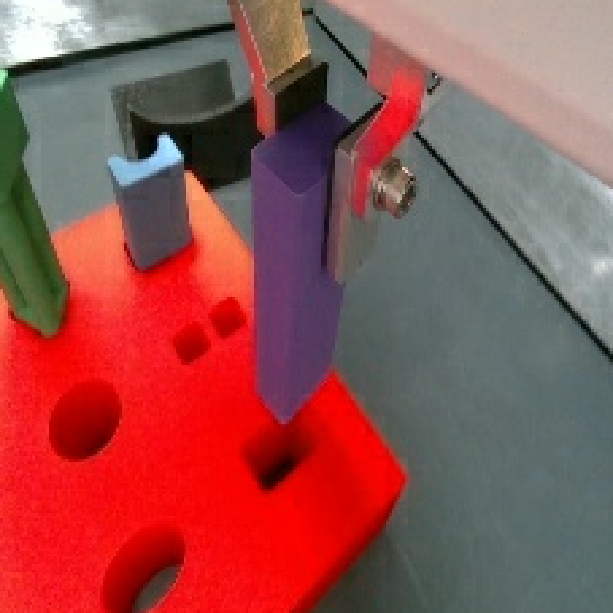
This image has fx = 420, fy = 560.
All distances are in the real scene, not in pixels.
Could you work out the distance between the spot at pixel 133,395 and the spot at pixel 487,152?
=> 360 millimetres
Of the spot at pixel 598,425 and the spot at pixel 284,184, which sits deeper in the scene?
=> The spot at pixel 598,425
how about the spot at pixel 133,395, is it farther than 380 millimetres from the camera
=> No
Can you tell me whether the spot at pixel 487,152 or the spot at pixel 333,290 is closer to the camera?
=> The spot at pixel 333,290
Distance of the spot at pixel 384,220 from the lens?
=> 392 millimetres
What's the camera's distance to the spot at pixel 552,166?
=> 378 millimetres
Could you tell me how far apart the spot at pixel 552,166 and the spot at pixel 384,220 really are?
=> 149 millimetres
